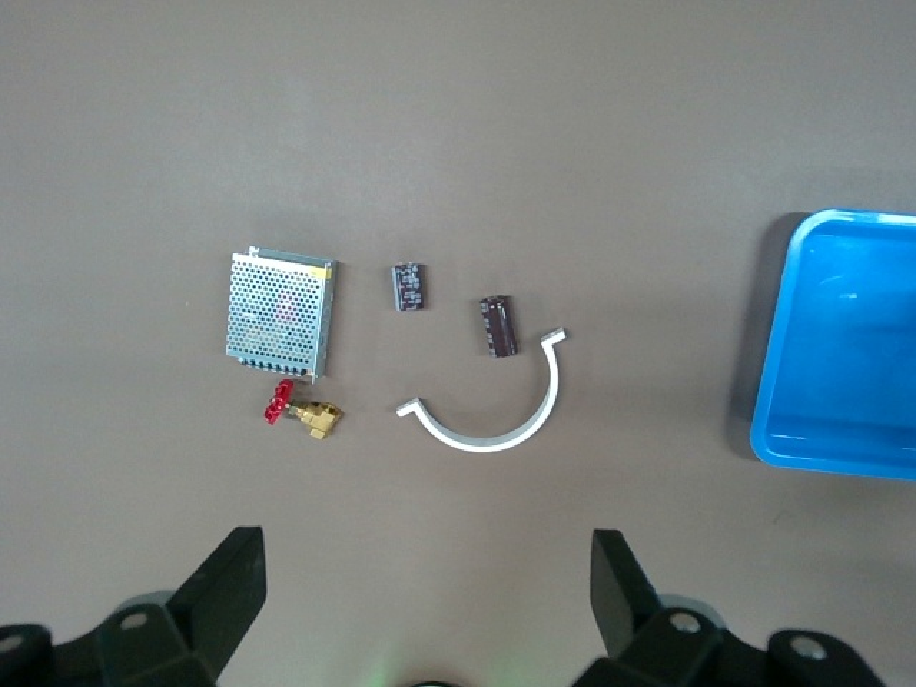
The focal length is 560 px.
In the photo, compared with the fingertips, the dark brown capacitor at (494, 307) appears higher.
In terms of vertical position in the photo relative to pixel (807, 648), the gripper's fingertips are further up.
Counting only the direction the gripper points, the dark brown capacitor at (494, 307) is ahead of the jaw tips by 416 mm.
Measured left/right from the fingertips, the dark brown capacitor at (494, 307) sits 42 mm right.
